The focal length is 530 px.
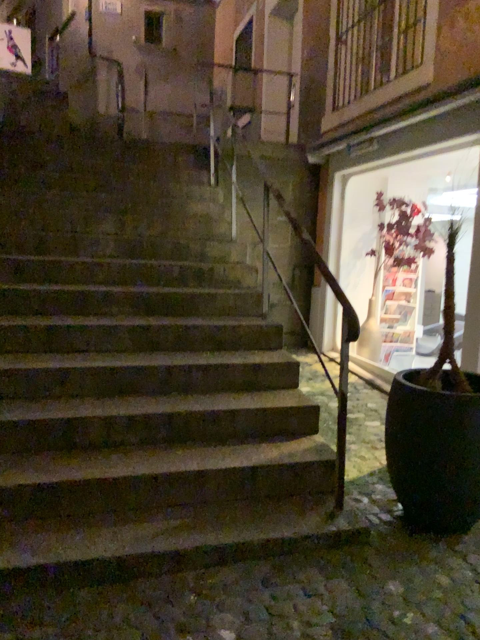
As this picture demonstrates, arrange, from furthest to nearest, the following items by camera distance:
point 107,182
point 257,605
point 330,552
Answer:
1. point 107,182
2. point 330,552
3. point 257,605

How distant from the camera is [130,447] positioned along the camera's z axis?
2506 millimetres

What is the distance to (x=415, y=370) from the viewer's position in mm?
2502

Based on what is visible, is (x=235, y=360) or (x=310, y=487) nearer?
(x=310, y=487)

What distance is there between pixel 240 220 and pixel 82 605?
3.13 metres

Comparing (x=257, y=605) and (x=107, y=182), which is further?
(x=107, y=182)

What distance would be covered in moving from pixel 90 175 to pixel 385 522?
3.85m

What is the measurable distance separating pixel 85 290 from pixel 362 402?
7.04 feet

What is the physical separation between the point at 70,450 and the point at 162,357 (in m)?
0.77

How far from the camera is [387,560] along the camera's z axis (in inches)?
84.5

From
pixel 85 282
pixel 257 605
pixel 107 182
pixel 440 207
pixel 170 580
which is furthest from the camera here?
pixel 107 182

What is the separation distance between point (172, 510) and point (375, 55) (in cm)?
405

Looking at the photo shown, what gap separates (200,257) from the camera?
3914 mm

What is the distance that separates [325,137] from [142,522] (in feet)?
12.6

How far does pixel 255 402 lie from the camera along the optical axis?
2836mm

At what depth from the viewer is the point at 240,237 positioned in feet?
13.7

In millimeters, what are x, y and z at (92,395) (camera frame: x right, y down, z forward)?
(-750, 420, 2713)

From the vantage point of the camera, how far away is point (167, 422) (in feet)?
8.68

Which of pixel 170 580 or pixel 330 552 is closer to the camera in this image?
pixel 170 580

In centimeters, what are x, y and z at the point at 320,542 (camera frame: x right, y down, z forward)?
(34, 96, 222)

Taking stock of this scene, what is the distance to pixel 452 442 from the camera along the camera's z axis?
7.38ft

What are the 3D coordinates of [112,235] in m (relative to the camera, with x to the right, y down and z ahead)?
(-0.94, -0.58, 3.94)

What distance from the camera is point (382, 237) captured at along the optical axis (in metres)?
4.65
